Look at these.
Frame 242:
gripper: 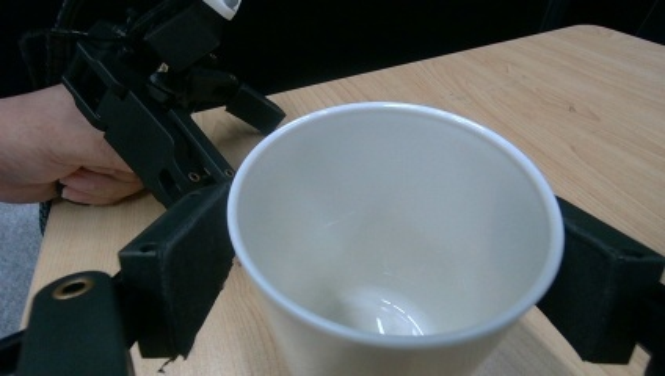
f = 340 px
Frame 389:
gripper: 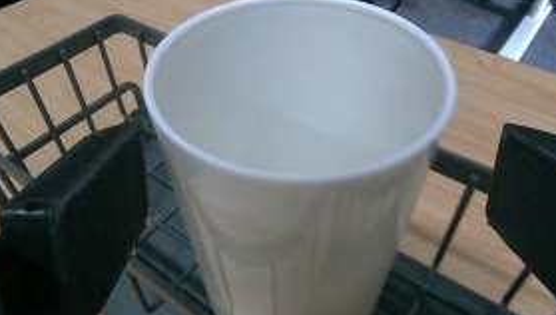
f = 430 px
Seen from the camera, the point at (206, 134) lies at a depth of 13.4 centimetres.
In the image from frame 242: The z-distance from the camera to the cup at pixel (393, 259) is 13.1 centimetres.
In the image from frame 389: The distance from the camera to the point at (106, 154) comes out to 7.5 centimetres.
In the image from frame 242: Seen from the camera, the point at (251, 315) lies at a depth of 16.3 centimetres.
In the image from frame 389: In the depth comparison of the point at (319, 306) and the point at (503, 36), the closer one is the point at (319, 306).
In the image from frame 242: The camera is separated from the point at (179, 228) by 6.9 centimetres.
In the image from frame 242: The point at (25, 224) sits 106.6 centimetres from the camera.
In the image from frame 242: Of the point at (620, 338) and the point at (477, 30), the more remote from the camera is the point at (477, 30).
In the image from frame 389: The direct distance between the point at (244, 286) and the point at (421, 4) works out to 172.5 centimetres.
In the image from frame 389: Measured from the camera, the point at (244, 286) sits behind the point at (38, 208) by 5.1 centimetres.
